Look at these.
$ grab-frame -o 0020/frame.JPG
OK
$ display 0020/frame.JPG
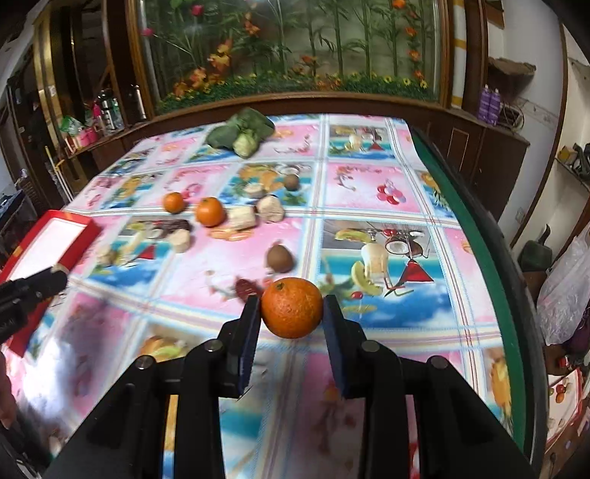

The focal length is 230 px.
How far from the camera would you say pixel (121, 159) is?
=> About 52.0 cm
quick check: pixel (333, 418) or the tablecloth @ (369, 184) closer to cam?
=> Pixel (333, 418)
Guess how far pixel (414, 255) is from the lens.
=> About 21.1 cm
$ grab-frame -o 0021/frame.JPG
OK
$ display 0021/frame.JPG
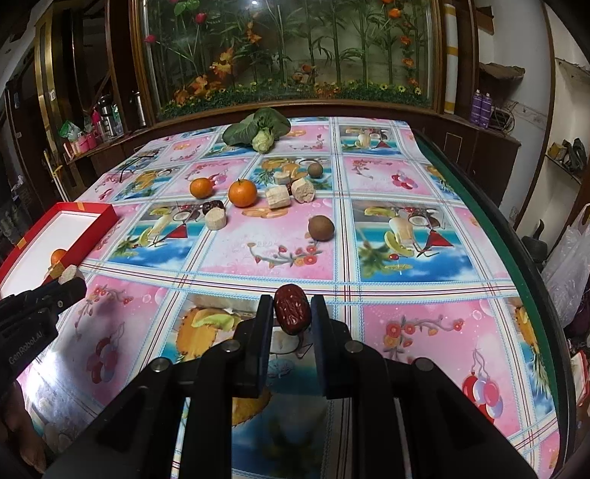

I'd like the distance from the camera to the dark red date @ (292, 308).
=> About 11.2 cm
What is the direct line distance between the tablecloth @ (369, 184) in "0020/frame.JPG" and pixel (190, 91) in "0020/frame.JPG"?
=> About 135.6 cm
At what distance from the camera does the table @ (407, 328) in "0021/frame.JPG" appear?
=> About 14.7 cm
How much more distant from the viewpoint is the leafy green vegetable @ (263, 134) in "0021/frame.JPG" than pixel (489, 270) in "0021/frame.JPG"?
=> About 23.2 cm
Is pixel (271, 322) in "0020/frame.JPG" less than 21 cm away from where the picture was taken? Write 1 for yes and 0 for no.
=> 1
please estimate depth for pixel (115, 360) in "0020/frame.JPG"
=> About 14.1 cm
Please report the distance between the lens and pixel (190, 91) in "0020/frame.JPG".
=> About 110.4 cm
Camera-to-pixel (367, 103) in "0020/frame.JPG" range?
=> About 101.4 cm
